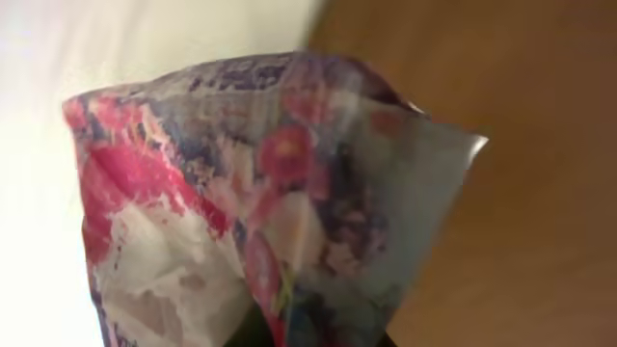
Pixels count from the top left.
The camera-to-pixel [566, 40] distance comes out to 6.2 in.
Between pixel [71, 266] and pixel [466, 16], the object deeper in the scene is pixel [71, 266].
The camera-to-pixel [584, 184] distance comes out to 6.1 in.
